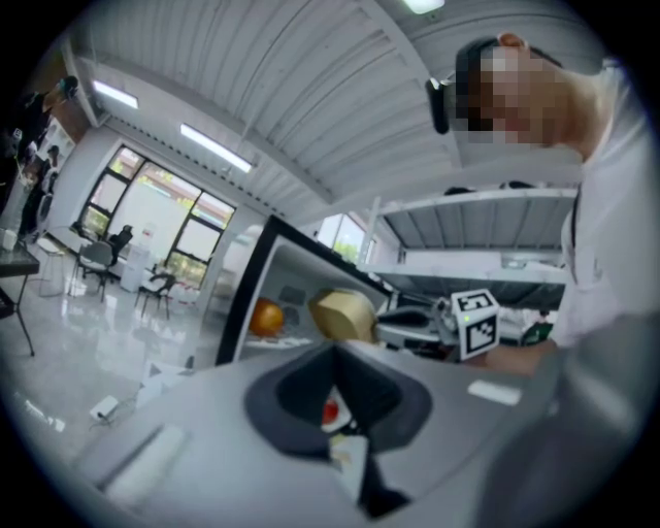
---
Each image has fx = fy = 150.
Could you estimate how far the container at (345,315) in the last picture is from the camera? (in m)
~0.23 m
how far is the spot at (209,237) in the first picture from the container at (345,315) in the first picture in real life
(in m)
~3.94 m
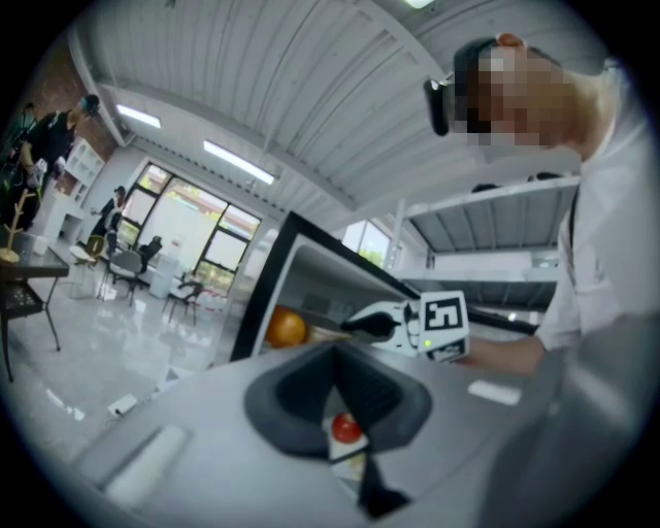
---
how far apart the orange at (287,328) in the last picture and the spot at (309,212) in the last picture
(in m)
~3.56 m
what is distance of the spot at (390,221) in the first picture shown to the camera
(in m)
~1.11 m
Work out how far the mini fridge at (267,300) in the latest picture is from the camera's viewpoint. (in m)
~0.17 m
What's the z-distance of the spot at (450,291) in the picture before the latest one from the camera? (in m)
~0.85 m
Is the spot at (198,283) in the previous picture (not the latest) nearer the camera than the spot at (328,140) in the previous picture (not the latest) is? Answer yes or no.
no
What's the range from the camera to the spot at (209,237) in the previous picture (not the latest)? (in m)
~2.96 m
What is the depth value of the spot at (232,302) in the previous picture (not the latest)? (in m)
~0.17 m
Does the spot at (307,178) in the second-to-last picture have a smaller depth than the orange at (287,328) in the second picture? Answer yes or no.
no
